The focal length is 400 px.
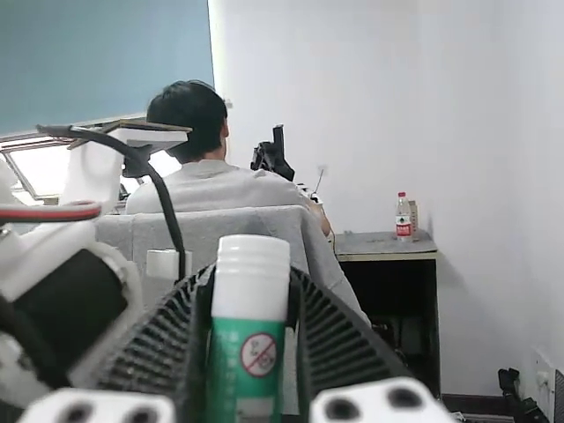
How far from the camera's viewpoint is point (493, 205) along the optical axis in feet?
4.845

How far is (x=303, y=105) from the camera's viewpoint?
6.228 feet

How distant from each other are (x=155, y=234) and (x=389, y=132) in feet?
4.689

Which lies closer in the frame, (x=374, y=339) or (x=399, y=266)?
(x=374, y=339)

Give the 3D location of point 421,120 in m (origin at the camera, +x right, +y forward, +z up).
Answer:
(0.594, 1.784, 0.411)

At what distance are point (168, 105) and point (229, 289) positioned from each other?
2.454 ft

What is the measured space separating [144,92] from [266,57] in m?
0.700

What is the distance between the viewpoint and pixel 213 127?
81.6 cm

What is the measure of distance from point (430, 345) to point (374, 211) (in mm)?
624

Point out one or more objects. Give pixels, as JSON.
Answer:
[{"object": "glue stick", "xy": [251, 265]}]

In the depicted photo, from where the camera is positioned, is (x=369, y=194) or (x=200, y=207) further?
(x=369, y=194)

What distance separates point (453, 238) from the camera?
1649 mm

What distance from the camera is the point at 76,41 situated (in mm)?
2188

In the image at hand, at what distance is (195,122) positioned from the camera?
0.794 m

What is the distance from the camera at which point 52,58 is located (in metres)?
2.231

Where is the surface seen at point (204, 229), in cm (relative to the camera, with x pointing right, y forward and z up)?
(-12.3, 57.6, -2.6)

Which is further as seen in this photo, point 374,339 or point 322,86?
point 322,86

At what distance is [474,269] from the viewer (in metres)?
1.589
